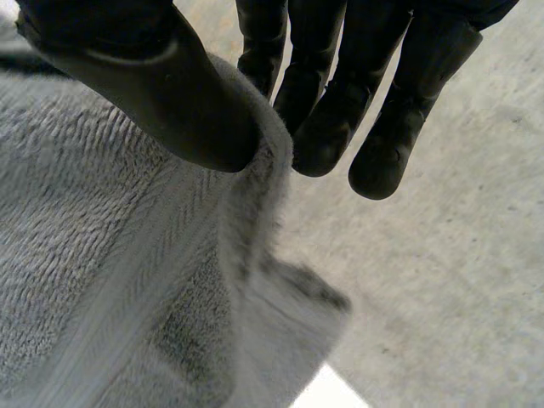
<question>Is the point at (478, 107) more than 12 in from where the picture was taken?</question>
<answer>Yes.</answer>
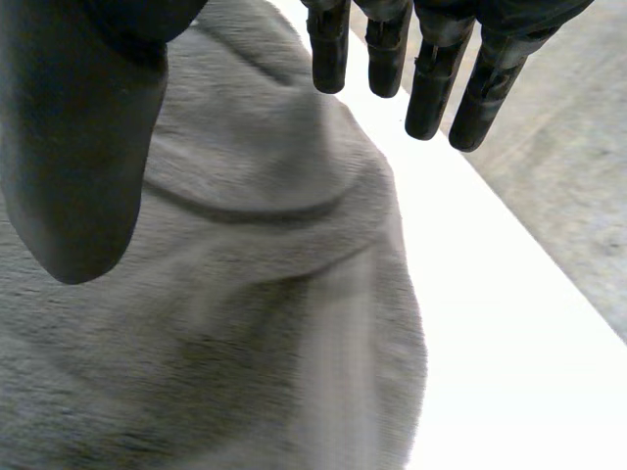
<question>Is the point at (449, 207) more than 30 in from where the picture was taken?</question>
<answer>No.</answer>
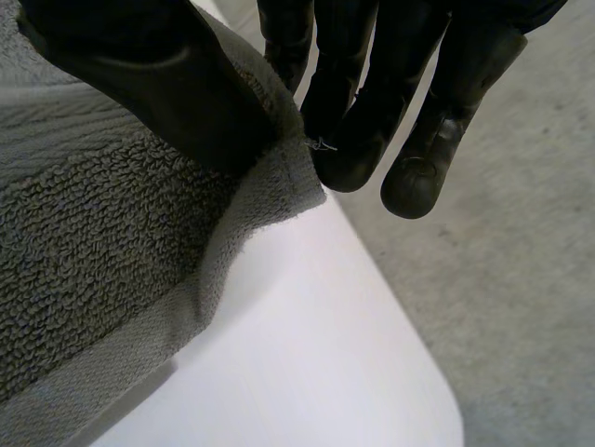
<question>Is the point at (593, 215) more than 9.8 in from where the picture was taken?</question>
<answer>Yes.</answer>
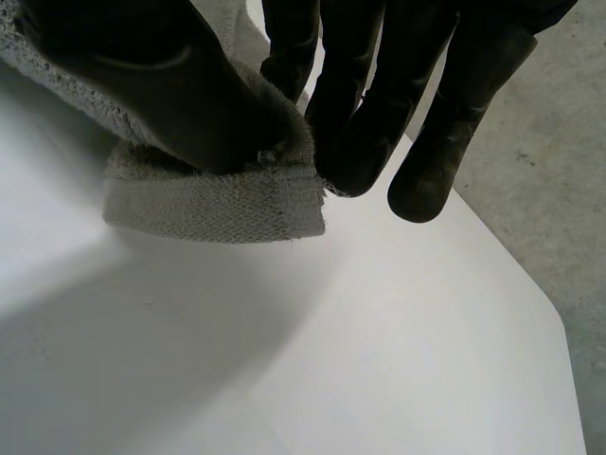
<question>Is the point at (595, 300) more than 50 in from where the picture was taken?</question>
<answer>No.</answer>
